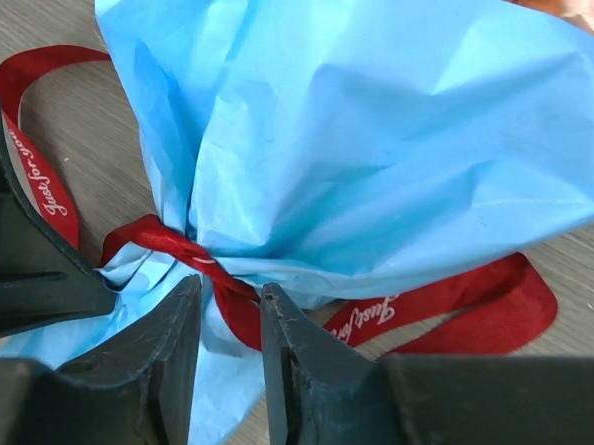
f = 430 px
Q1. If an object sitting exactly at the photo's centre swapped places with the red ribbon located at (498, 297), which way would the red ribbon located at (498, 297) move, right or left?
Options: left | right
A1. left

Q2. As a diptych made by cutting this image in two, which panel shows the red ribbon located at (498, 297), right or left?
Options: left | right
A2. right

